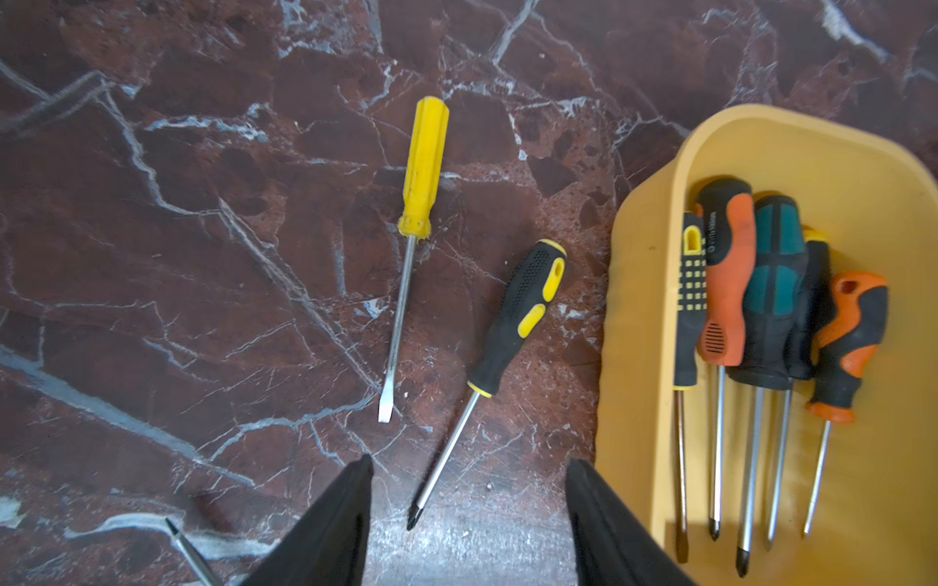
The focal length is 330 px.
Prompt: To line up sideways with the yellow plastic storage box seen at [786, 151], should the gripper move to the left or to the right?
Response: right

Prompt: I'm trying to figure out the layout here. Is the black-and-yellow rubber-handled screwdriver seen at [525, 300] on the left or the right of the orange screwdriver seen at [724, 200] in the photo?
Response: left

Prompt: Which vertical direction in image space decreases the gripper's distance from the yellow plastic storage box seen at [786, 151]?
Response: up

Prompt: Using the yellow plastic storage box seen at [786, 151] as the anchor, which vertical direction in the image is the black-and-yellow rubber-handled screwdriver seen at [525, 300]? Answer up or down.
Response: down

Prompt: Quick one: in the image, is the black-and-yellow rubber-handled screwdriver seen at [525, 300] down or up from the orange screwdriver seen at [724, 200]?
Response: down

